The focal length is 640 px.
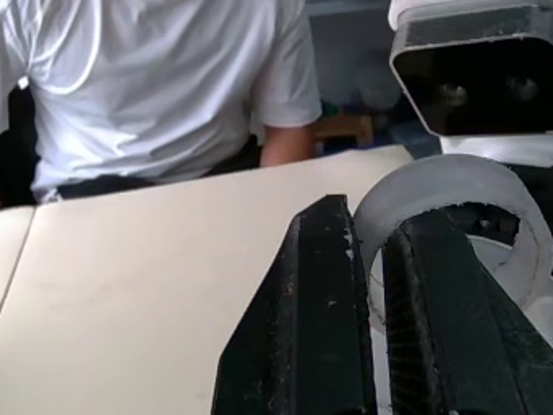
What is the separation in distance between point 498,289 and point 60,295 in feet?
1.589

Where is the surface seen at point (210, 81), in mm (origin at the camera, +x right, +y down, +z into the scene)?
(-99, -189, 953)

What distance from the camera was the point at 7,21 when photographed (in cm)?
86.9

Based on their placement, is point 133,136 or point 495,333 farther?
point 133,136

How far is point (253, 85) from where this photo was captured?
3.351 feet

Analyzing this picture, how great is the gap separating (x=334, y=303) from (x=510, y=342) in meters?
0.019

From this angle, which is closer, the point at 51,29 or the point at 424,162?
the point at 424,162

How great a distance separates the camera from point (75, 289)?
51.8 cm

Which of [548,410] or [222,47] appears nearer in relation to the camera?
[548,410]

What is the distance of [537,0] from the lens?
0.477 feet

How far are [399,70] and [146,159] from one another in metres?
0.864

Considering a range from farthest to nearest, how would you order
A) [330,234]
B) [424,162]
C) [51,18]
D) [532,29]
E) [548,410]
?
1. [51,18]
2. [532,29]
3. [424,162]
4. [330,234]
5. [548,410]

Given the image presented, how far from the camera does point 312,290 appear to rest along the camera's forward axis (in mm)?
72

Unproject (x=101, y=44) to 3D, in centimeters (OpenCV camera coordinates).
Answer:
(-24.4, -22.8, 88.8)

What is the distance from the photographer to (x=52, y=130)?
3.244 feet

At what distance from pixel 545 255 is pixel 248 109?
0.946 meters

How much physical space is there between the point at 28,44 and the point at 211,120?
0.921ft

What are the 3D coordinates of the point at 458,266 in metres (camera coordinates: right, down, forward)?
(0.022, 0.007, 0.077)

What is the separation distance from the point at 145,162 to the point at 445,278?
953 mm

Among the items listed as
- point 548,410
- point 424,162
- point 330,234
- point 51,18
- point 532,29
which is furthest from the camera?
point 51,18

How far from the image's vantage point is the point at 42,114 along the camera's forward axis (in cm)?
98.2

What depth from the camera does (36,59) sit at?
0.905m

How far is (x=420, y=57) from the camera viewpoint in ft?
0.508
